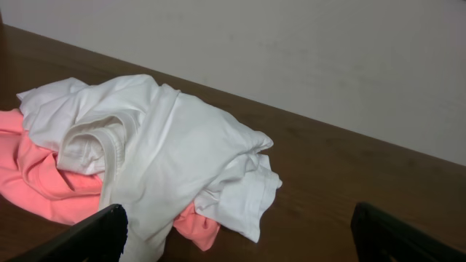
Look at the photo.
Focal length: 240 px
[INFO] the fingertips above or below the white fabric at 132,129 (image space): Below
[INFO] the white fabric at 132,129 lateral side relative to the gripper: Left
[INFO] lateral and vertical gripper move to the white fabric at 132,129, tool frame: 110 millimetres left / 38 millimetres down
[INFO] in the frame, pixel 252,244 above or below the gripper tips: Below
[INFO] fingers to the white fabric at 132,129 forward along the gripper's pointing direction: 157 millimetres
